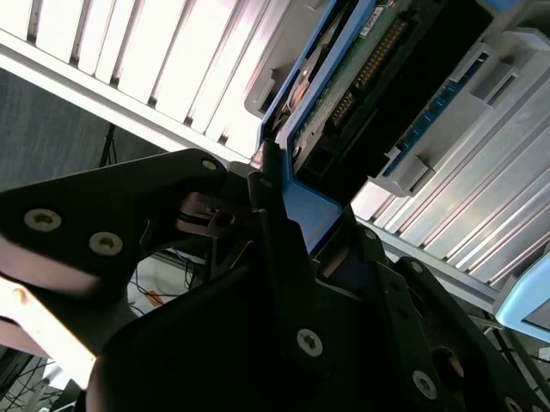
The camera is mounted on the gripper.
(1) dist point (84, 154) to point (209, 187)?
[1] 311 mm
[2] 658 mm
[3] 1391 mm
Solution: 3
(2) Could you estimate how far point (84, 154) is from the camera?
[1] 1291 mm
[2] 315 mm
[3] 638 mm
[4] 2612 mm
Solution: 1
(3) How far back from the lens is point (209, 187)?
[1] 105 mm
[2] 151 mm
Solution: 1
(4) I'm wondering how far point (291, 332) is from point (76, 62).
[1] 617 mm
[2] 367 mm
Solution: 2
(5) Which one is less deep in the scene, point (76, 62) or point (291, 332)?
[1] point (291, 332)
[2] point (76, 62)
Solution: 1
